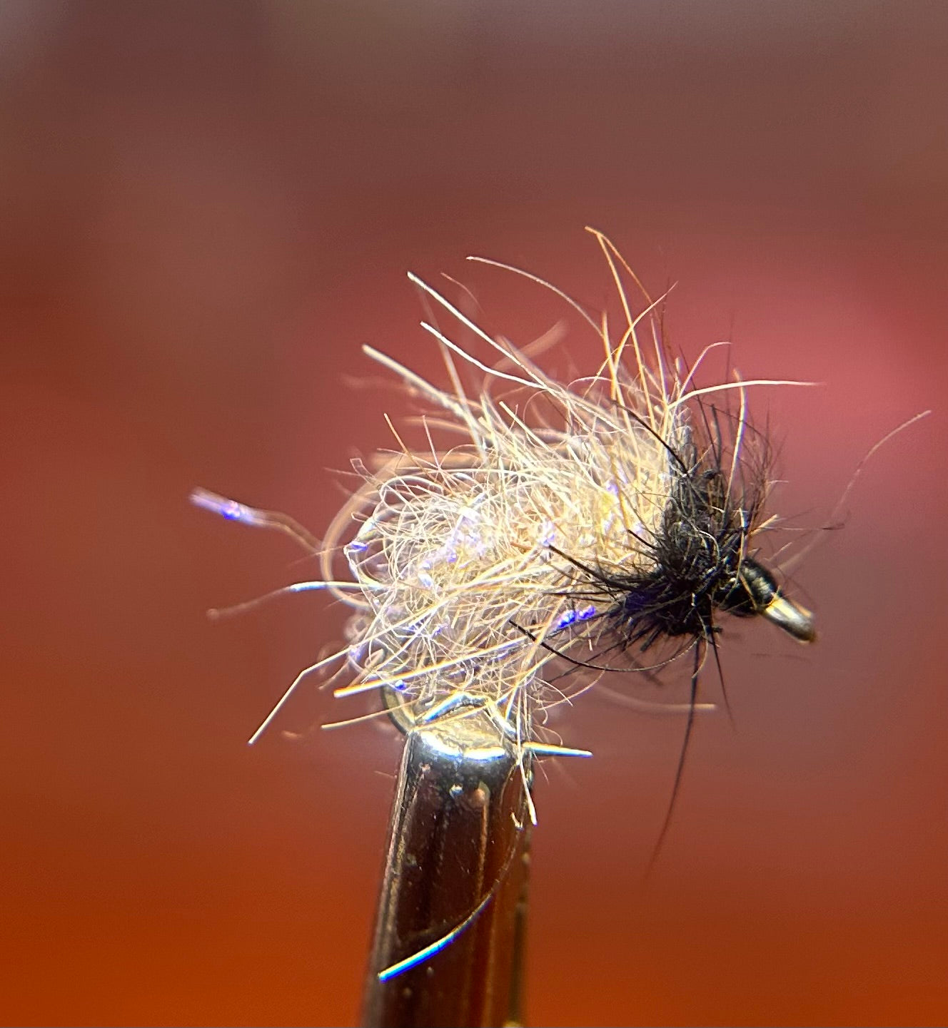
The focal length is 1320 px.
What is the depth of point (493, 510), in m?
0.03
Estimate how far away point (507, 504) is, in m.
0.03
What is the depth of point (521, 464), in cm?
3.2
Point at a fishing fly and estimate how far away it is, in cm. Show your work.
Location: (547, 527)
Endpoints: (254, 738), (799, 384)
Size in the image = √((799 - 254)² + (738 - 384)²) = 650 px
Actual size ≈ 1.5 cm
Depth = focal length × actual size / size in the image = 1320 × 1.5 / 650 = 3.0 cm
